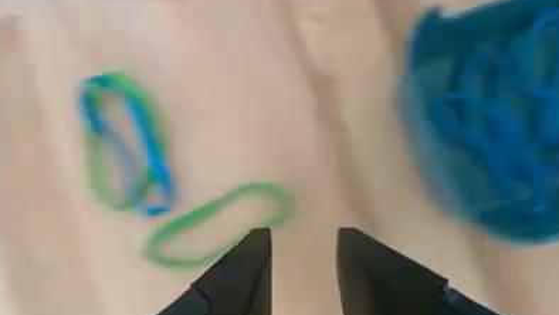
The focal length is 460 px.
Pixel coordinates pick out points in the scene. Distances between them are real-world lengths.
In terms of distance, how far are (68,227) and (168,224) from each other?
5.4cm

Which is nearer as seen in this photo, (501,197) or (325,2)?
(501,197)

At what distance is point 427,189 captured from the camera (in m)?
0.238

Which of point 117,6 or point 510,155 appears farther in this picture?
point 117,6

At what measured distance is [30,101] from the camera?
0.247 m

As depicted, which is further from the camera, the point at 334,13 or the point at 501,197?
the point at 334,13

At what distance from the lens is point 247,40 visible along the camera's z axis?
0.249 m

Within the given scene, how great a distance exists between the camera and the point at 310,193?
0.238 m

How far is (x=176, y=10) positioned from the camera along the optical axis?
0.825ft

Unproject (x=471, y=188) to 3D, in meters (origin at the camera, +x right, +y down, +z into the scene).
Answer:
(0.096, 0.015, 0.233)

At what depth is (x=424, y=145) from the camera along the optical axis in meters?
0.237

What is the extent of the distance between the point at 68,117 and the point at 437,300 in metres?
0.228

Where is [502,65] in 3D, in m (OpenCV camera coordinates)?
(0.112, -0.046, 0.236)

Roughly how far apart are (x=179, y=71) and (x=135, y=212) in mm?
78

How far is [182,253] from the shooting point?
0.236m

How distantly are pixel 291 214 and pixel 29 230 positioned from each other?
0.459 ft

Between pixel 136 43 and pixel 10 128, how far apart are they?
0.083m

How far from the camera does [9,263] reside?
0.237 meters

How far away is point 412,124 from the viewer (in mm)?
240

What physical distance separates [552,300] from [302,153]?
0.145m

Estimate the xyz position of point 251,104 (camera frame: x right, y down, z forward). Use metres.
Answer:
(-0.015, -0.028, 0.245)
